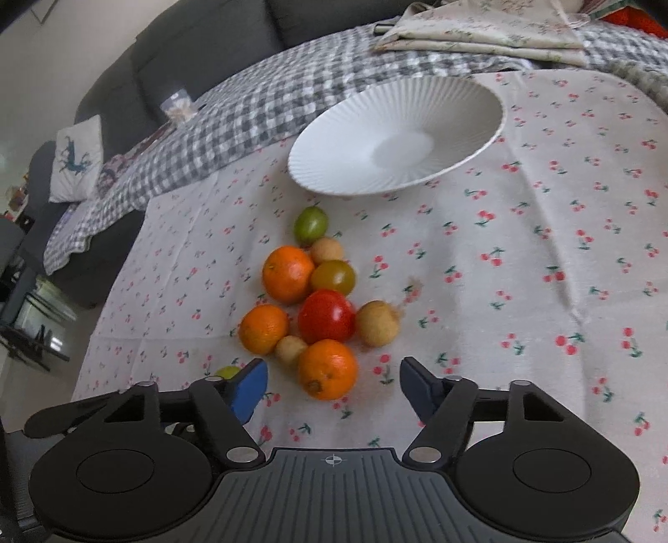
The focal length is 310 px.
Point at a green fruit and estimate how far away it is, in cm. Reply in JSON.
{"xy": [312, 223], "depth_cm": 25.8}
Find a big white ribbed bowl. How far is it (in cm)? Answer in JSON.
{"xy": [402, 133], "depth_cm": 30.2}
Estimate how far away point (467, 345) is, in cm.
16.5
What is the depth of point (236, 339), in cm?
24.6
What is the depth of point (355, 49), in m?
0.407
